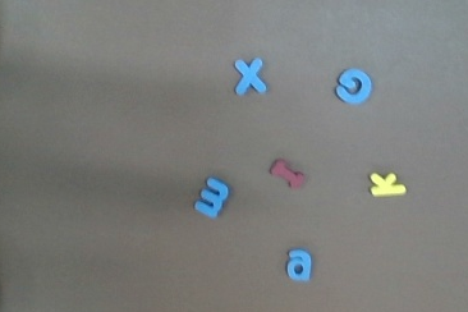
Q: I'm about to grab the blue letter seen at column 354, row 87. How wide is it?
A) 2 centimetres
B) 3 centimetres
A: B
